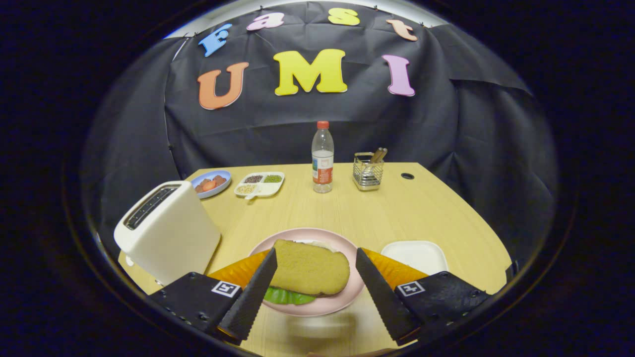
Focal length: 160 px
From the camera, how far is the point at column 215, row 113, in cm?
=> 63.6 cm
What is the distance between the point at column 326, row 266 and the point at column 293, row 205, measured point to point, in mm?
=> 260 mm
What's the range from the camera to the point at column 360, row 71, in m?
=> 0.604 m
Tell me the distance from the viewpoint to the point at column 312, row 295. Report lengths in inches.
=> 7.0 in
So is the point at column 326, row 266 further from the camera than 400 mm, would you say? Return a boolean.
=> False
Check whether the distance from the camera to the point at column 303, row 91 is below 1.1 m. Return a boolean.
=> True
